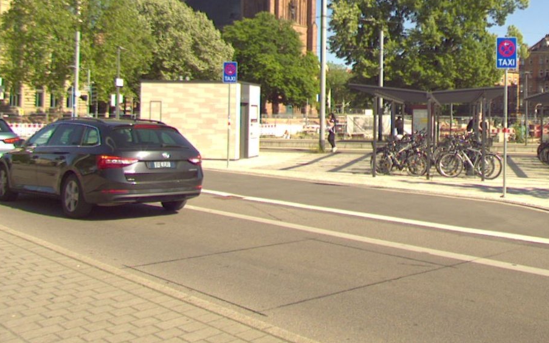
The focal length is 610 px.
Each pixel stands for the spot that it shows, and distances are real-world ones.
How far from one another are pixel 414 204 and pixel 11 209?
6770 mm

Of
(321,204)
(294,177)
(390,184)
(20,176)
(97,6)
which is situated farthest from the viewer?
(97,6)

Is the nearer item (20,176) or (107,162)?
(107,162)

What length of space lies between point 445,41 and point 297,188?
5011 centimetres

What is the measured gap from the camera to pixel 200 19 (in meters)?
77.0

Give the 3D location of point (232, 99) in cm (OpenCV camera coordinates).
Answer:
(-147, -253, 2252)

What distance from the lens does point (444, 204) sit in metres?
11.0

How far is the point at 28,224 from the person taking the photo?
364 inches

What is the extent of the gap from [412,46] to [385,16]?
543cm

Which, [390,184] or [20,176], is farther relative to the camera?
[390,184]

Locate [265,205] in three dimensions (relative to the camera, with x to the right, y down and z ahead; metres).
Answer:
(-0.12, 0.61, 11.65)

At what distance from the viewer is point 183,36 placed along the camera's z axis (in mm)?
72600

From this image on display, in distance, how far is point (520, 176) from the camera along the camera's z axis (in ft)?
56.9

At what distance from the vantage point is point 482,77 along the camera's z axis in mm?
54952

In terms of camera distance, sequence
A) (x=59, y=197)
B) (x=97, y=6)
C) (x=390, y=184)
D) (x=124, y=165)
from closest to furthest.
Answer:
(x=124, y=165) < (x=59, y=197) < (x=390, y=184) < (x=97, y=6)

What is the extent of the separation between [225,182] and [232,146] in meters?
6.97

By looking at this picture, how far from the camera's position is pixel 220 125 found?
898 inches

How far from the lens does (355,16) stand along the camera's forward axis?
58.3 m

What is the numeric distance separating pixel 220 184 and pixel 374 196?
4.50 metres

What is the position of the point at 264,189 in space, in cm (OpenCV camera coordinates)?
(-19, 38, 1430)

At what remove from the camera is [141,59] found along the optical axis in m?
68.7

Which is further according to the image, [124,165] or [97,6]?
[97,6]

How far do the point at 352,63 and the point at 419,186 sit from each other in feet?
170
